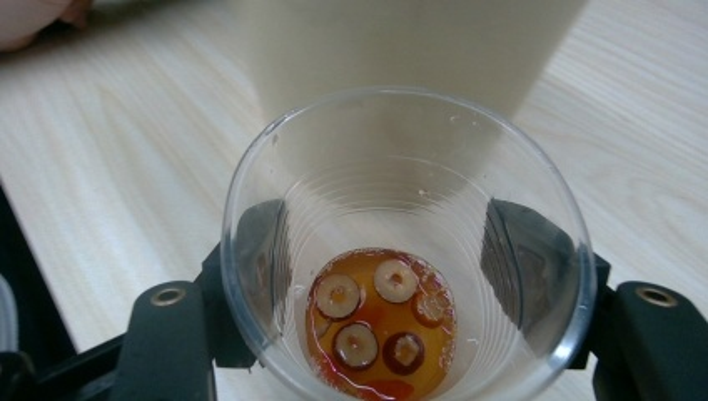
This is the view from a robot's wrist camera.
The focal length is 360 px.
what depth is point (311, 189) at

About 5.4in from the camera.

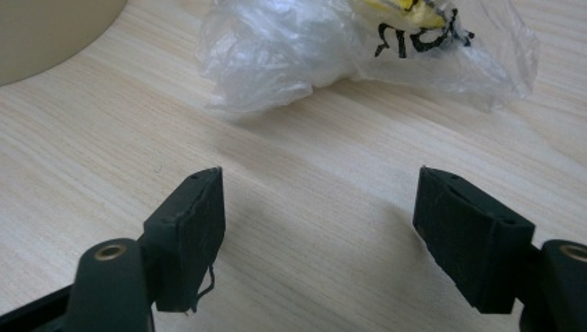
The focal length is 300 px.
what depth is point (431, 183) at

About 3.3in from the camera.

